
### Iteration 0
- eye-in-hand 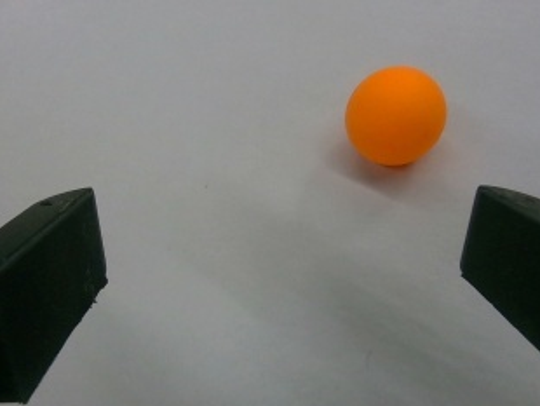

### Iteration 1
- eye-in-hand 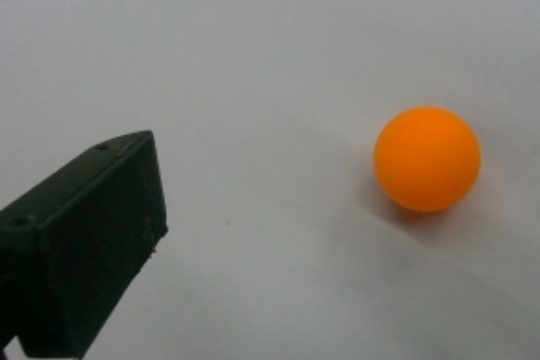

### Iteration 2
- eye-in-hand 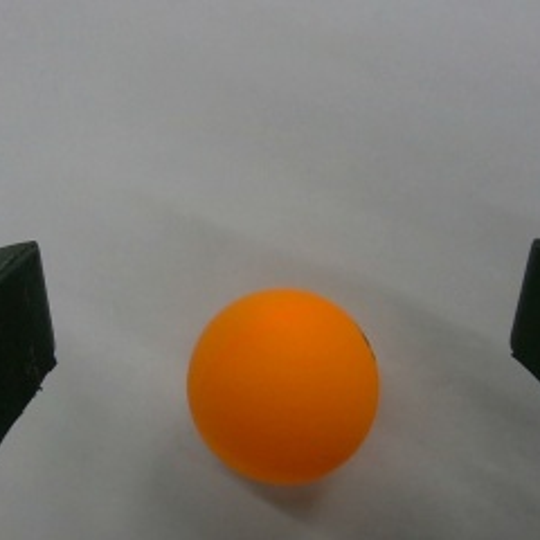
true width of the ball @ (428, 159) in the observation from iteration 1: 0.038 m.
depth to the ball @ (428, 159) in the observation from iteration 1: 0.144 m.
